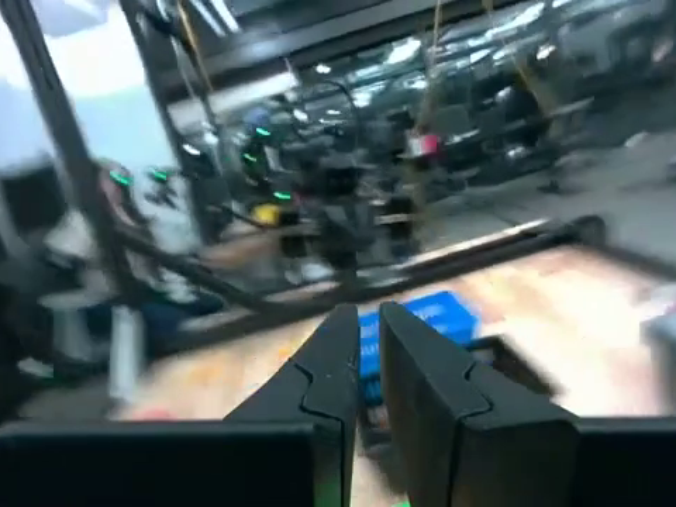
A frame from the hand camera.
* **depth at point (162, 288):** 79.4 cm.
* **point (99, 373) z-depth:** 80.6 cm.
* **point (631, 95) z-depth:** 427.1 cm.
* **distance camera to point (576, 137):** 431.0 cm.
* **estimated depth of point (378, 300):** 76.1 cm.
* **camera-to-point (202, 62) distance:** 378.5 cm.
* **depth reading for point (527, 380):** 36.3 cm.
